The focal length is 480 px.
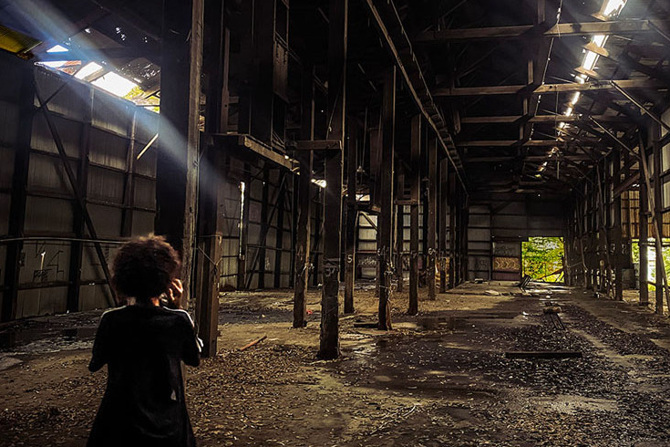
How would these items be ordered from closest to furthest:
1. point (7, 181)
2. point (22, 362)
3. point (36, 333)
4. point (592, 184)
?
point (22, 362) → point (36, 333) → point (7, 181) → point (592, 184)

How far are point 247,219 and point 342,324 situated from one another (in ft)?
33.7

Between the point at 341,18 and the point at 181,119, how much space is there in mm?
3909

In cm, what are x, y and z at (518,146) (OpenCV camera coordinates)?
(692, -289, 1765)

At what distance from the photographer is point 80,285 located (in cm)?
1135

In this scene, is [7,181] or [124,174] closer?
[7,181]

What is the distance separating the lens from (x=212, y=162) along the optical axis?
5.81 metres

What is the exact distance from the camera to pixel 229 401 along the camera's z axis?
13.9 ft

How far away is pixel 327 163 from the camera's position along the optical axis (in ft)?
22.1

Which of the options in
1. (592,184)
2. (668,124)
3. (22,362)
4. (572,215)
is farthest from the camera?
(572,215)

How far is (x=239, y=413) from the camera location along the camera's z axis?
12.9ft

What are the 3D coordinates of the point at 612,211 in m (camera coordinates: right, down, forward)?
(12.15, -0.54, 20.11)

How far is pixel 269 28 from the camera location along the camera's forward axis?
6427 millimetres

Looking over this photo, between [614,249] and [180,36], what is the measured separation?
1735cm

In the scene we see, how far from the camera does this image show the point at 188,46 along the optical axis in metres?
3.83

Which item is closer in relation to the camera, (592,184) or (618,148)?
(618,148)

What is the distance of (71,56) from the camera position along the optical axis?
9823mm

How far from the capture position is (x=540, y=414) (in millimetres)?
3790

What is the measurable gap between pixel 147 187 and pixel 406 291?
998cm

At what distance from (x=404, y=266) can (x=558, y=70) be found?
15.1 m

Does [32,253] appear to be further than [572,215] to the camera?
No

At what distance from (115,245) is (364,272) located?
2072cm

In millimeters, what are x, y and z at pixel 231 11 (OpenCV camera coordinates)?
(-1718, -3564, 8384)
